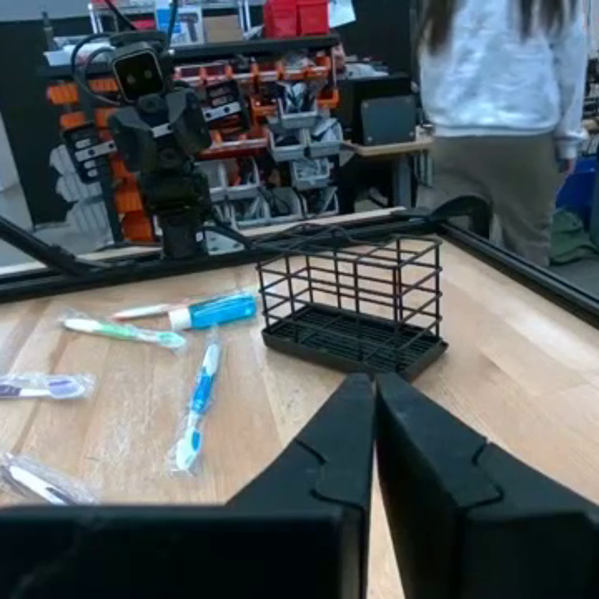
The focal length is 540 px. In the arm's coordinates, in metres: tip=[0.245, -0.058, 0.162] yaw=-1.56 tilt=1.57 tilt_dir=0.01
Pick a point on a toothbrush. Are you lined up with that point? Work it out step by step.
Toothbrush: pixel (188, 448)
Where the gripper would land, going straight down: below the image
Gap right in the image: about -0.116 m
Gap up in the image: about 0.218 m
Image right, in the arm's axes = (cos(yaw), sin(yaw)) = (cos(-1.56), sin(-1.56)) = (0.011, -1.000)
Image up, in the arm's axes = (-sin(yaw), cos(yaw)) = (1.000, 0.011)
Move = gap right * image right + gap up * image up = -0.116 * (0.011, -1.000) + 0.218 * (1.000, 0.011) = (0.217, 0.118) m
Target = tip + move = (0.245, -0.058) + (0.217, 0.118) = (0.462, 0.060) m
Length of the move = sqrt(0.217^2 + 0.118^2) = 0.247 m
Lined up (within 0.02 m)? 0.247 >= 0.02, so no
